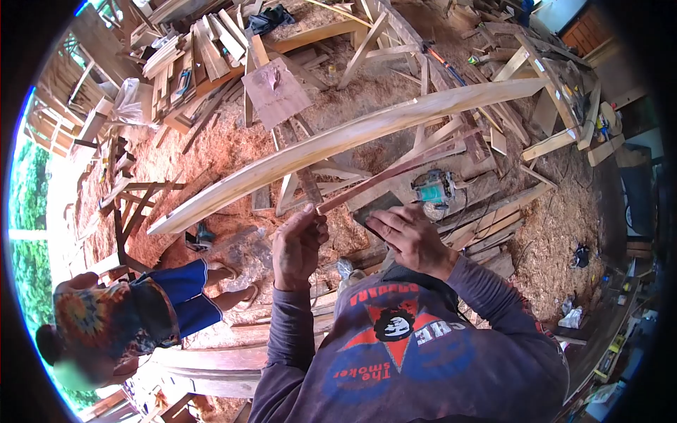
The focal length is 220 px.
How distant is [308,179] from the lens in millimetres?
752

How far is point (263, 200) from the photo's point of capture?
4.859ft

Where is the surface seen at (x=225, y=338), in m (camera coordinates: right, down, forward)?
(-1.058, 1.126, 1.546)

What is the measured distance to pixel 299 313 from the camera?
343 mm

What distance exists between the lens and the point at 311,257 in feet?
1.174

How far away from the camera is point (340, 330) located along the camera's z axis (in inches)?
15.13

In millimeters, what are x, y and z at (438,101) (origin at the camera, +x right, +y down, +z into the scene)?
(315, -369, 573)

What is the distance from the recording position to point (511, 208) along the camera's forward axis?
4.814 feet

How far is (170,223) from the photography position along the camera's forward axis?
0.612 meters

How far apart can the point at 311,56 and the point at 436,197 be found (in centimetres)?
158.0

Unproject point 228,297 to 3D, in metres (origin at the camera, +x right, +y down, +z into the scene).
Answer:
(-0.780, 0.567, 1.294)

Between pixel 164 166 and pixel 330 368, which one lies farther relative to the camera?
pixel 164 166

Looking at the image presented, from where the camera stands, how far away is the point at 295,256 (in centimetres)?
33.2

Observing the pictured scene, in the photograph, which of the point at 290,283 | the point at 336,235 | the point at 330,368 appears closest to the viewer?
the point at 330,368

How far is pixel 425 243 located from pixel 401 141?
1377 mm

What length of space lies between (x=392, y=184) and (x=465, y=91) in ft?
2.958

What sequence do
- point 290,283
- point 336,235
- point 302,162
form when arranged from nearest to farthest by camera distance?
point 290,283
point 302,162
point 336,235

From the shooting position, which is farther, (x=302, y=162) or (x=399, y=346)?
(x=302, y=162)

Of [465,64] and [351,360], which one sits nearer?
[351,360]

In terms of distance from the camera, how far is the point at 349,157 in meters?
1.532

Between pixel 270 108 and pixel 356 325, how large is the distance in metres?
0.784

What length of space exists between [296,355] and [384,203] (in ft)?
1.130

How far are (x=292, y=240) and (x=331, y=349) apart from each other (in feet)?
0.665
